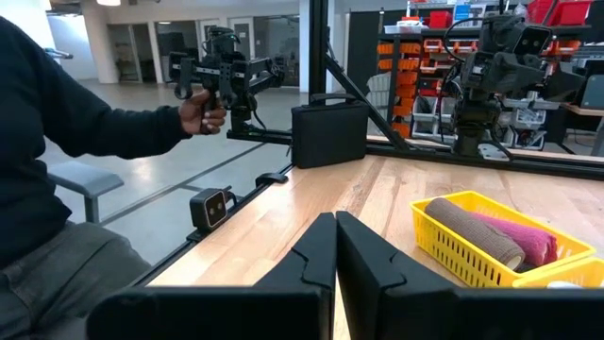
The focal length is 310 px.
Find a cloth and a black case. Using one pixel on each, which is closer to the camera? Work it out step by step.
Cloth: pixel (51, 109), depth ≈ 48.8 cm
Black case: pixel (327, 126), depth ≈ 68.0 cm
Depths: 48.8 < 68.0
Closer: cloth
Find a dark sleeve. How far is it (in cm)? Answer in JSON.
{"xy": [92, 128], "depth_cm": 55.0}
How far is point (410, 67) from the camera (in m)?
2.378
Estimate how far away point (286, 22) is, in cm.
449.0
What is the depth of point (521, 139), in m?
2.041
